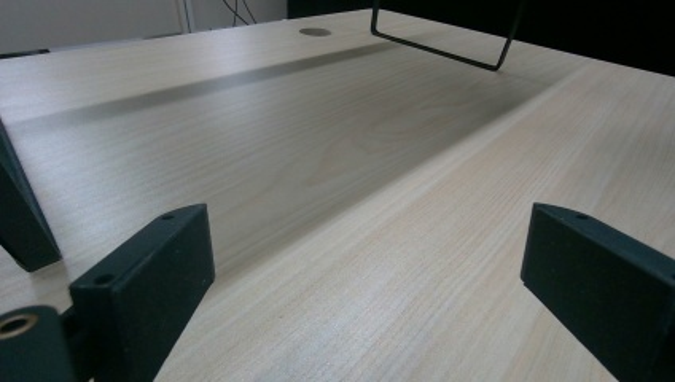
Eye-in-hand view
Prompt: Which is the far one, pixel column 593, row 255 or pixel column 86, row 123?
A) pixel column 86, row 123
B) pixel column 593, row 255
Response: A

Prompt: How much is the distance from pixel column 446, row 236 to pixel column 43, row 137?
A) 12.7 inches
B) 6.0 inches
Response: A

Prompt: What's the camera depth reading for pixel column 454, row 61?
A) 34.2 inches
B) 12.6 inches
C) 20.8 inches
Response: C

